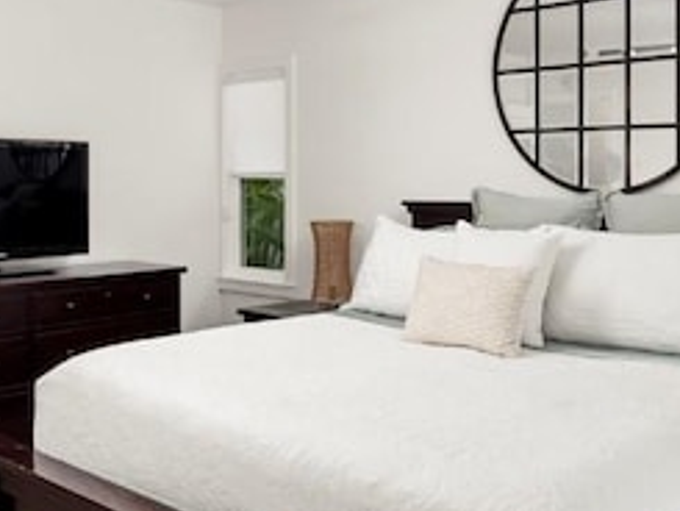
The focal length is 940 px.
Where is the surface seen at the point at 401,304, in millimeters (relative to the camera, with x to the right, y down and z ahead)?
(242, 194, 3662)

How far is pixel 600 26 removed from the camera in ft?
13.1

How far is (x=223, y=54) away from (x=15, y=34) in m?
1.33

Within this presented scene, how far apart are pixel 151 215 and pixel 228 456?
11.4 ft

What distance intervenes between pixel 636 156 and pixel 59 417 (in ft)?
8.16

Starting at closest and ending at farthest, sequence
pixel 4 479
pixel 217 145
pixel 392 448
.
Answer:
1. pixel 392 448
2. pixel 4 479
3. pixel 217 145

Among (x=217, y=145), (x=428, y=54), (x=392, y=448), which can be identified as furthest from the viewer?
(x=217, y=145)

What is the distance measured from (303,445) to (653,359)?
1326 mm

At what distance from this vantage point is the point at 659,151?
382cm

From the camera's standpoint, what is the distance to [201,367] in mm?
2785

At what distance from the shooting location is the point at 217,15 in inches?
231

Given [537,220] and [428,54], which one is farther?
[428,54]

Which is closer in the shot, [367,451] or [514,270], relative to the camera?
[367,451]

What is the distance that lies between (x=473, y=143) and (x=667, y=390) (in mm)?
2263

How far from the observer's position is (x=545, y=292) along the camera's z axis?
3229mm

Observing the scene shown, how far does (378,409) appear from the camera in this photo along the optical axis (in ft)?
7.59

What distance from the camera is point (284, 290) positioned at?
5.54 metres

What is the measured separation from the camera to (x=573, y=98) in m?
4.08

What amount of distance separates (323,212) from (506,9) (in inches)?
60.6

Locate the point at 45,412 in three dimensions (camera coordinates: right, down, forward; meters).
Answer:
(-0.90, 0.49, 2.92)

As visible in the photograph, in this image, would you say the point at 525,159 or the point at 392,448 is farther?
the point at 525,159

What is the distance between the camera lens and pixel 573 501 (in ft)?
5.60

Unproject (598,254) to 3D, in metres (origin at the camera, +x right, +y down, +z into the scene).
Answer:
(0.90, 0.00, 3.23)
